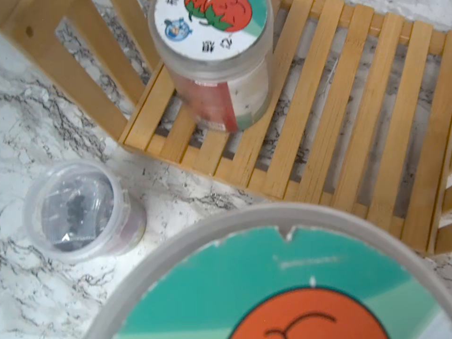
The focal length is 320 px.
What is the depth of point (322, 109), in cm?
29.2
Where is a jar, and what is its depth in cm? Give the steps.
Pixel: (211, 8)
Edges: (155, 44), (271, 50)
Apparent span = √((271 − 155)² + (50 − 44)²) = 116 px
Physical span ≈ 7.6 cm
Distance from the camera = focal length × physical span ÷ apparent span = 320 × 7.6 ÷ 116 = 21.0 cm
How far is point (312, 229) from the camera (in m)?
0.06
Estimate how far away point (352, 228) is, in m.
0.07
